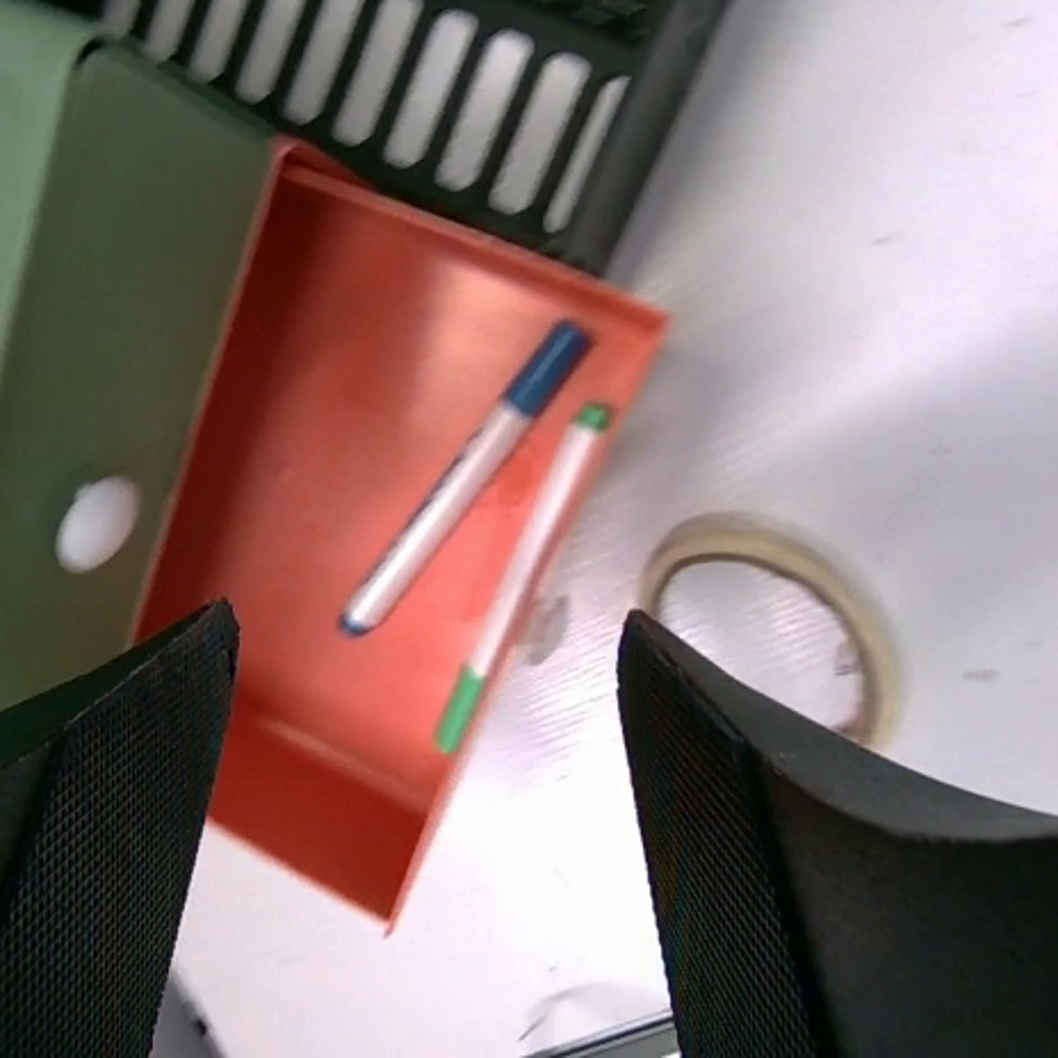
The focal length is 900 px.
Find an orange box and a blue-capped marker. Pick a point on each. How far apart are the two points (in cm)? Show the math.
Orange box: at (386, 318), depth: about 28.5 cm
Blue-capped marker: at (555, 361), depth: about 26.5 cm
Difference across the image: about 5.4 cm
Depth difference = 28.5 - 26.5 = 2.0 cm
Straight-line distance = sqrt(difference across the image^2 + depth difference^2) = sqrt(5.4^2 + 2.0^2) = 5.8 cm
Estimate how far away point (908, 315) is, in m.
0.313
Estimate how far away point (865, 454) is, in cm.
32.3
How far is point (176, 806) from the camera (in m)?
0.121
